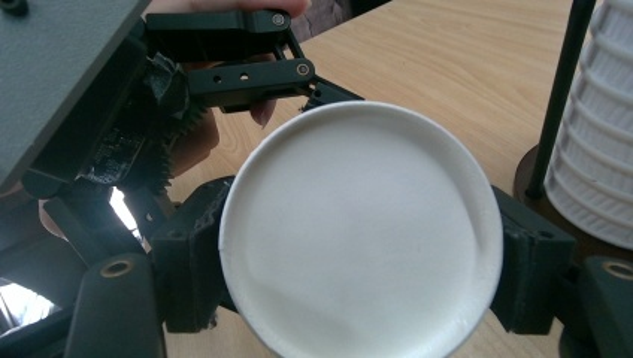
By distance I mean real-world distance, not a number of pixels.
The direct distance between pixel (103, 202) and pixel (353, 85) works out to 28.2 centimetres.
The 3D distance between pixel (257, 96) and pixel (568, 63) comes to 12.7 centimetres.
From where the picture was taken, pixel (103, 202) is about 11.8 centimetres away.
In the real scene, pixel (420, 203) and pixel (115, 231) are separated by 10.7 centimetres, point to point.
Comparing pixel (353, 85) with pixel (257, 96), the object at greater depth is pixel (353, 85).
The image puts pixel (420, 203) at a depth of 7.2 centimetres.
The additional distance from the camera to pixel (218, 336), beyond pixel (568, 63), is 5.9 centimetres.
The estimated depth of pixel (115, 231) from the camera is 11.7 centimetres.
